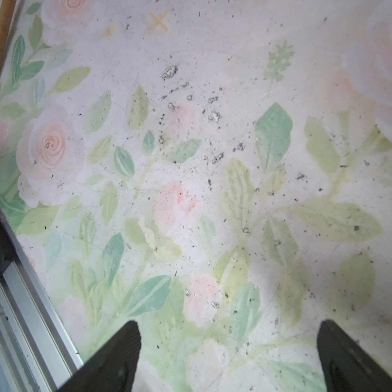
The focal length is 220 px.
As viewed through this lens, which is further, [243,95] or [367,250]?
[243,95]

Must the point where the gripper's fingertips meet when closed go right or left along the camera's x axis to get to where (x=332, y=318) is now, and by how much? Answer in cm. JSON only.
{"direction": "right", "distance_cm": 8.1}

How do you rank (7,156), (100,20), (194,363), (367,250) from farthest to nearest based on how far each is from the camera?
1. (7,156)
2. (100,20)
3. (194,363)
4. (367,250)

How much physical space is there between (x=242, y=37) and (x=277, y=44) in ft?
0.11

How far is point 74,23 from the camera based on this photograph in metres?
0.30

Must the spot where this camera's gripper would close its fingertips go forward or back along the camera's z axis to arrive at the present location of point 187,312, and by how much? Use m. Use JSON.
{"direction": "forward", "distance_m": 0.092}

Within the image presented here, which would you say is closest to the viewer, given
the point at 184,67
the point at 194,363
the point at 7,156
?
the point at 194,363

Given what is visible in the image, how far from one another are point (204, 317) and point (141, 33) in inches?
10.81

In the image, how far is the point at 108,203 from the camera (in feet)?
0.78

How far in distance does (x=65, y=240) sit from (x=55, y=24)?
10.18 inches

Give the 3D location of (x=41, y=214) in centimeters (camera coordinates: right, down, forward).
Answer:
(-16.9, 2.0, 27.5)

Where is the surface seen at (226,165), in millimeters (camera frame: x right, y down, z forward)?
(28, -23, 189)

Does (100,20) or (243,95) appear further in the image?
(100,20)

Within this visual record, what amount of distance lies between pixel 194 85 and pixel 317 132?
0.12 metres

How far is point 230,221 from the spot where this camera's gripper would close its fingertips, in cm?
9.6

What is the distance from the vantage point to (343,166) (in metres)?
0.15

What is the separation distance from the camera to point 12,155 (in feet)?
1.03

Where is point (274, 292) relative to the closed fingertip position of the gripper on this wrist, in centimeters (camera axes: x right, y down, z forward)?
(4.6, 1.3, 6.5)

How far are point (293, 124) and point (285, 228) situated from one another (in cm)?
7.9

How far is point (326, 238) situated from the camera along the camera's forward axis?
0.479ft

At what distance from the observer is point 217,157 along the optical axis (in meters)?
0.19

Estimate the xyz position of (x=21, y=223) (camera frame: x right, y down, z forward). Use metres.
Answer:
(-0.197, 0.030, 0.287)

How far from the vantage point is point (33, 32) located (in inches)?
13.27

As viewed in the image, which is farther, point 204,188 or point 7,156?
point 7,156

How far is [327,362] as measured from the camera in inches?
2.89

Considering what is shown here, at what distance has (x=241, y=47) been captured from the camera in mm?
201
